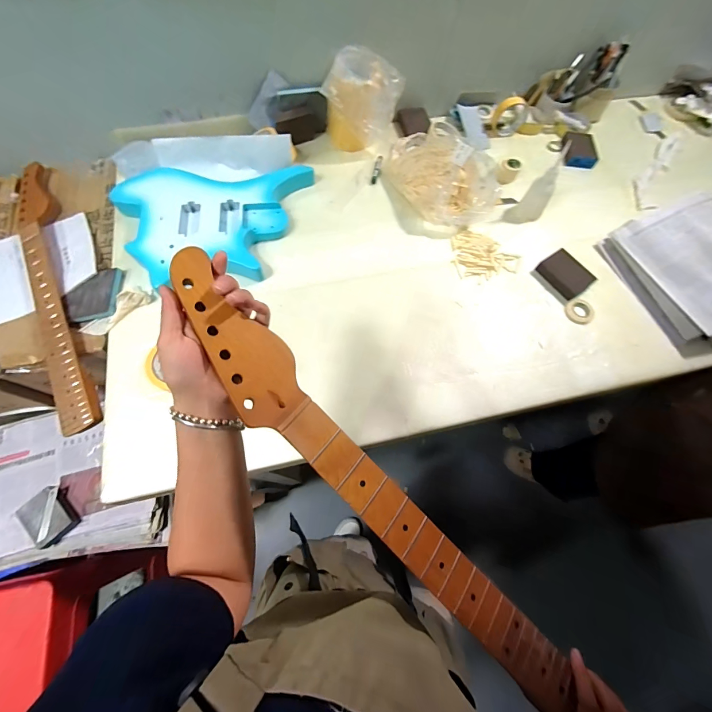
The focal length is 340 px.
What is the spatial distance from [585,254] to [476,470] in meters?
0.791

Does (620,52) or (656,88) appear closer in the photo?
(620,52)

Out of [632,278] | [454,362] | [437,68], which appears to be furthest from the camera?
[437,68]

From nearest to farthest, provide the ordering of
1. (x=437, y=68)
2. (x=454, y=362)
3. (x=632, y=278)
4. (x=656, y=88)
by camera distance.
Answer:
1. (x=454, y=362)
2. (x=632, y=278)
3. (x=437, y=68)
4. (x=656, y=88)

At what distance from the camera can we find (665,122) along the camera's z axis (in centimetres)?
90.4

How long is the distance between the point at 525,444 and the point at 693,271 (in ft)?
2.750

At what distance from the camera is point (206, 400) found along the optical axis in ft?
0.991

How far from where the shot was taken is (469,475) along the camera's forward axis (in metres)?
1.209

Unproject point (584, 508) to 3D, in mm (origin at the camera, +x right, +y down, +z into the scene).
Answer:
(712, 474, 1048)

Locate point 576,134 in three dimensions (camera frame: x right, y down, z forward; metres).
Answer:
(0.571, -0.575, 0.872)

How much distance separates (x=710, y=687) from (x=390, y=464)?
1.009m

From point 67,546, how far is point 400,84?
1.199 meters

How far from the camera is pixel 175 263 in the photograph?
0.302 m

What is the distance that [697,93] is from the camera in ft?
2.946

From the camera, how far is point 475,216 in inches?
28.51

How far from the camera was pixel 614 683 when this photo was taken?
0.944m

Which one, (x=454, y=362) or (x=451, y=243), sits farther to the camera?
(x=451, y=243)

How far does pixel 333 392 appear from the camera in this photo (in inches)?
23.33

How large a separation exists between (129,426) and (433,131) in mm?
916

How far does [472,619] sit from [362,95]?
892mm

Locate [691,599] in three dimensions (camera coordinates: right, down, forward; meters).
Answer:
(0.969, 0.705, 0.973)

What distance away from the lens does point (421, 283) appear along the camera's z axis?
0.684 metres

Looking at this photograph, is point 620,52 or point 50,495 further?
point 620,52
